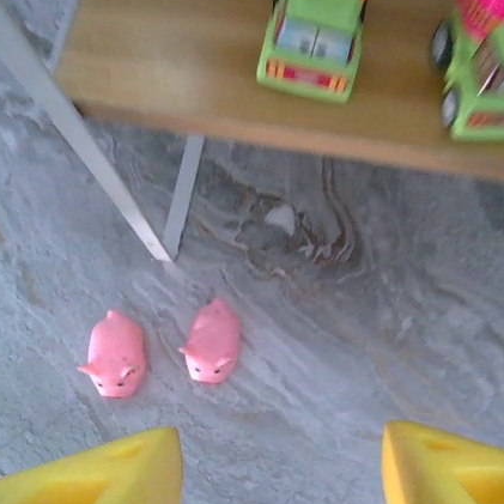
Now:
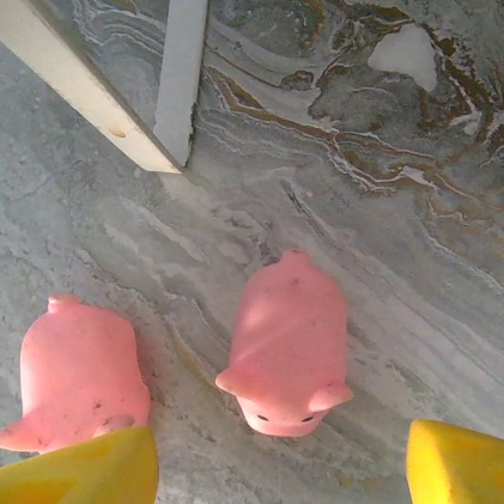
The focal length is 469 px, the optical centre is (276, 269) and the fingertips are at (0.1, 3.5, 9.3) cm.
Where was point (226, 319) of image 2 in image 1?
[186, 331]
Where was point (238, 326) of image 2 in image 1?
[191, 329]
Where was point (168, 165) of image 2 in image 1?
[167, 257]
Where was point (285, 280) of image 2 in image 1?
[213, 310]
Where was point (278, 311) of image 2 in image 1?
[208, 322]
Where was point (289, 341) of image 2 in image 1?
[212, 336]
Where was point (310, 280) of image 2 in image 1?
[223, 311]
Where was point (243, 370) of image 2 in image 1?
[191, 345]
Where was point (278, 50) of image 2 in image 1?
[224, 210]
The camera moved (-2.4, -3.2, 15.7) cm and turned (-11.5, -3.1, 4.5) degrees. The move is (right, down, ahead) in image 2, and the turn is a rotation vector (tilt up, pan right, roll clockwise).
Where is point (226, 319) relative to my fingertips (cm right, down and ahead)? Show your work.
In image 1: (186, 331)
Lens distortion: small
Without the rotation = (186, 331) rotated by (11.5, 3.1, -4.5) degrees = (214, 242)
Shift in y = 242 − 319 = -77 px
Pixels from centre = 242 − 269 = -27 px
Depth = (focal length × move down − pixels from centre × move ahead) ÷ shift = (469 × (-3.2) − (-27) × 15.7) ÷ (-77) = (-1500.8 − (-423.9)) ÷ (-77) = -1076.9 ÷ (-77) = 14.0 cm
Right of the camera = (x − centre x) × depth ÷ focal length = (226 − 276) × 14.0 ÷ 469 = -1.5 cm
Down from the camera = (y − centre y) × depth ÷ focal length = (319 − 269) × 14.0 ÷ 469 = 1.5 cm
From the fingertips = (right, down, depth) − fingertips = (-1.5, 1.5, 14.0) − (0.1, 3.5, 9.3) = (-1.6, -2.0, 4.7) cm
Would closing now pinch that exact spot? no
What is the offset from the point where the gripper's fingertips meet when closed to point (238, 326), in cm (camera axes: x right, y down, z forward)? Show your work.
In image 1: (191, 329)
Lens distortion: small
Without the rotation = (191, 329) rotated by (11.5, 3.1, -4.5) degrees = (219, 240)
Shift in y = 240 − 326 = -86 px
Pixels from centre = 240 − 269 = -29 px
Depth = (focal length × move down − pixels from centre × move ahead) ÷ shift = (469 × (-3.2) − (-29) × 15.7) ÷ (-86) = (-1500.8 − (-455.3)) ÷ (-86) = -1045.5 ÷ (-86) = 12.2 cm
Right of the camera = (x − centre x) × depth ÷ focal length = (238 − 276) × 12.2 ÷ 469 = -1.0 cm
Down from the camera = (y − centre y) × depth ÷ focal length = (326 − 269) × 12.2 ÷ 469 = 1.5 cm
From the fingertips = (right, down, depth) − fingertips = (-1.0, 1.5, 12.2) − (0.1, 3.5, 9.3) = (-1.1, -2.0, 2.9) cm
Would closing now pinch that exact spot? no
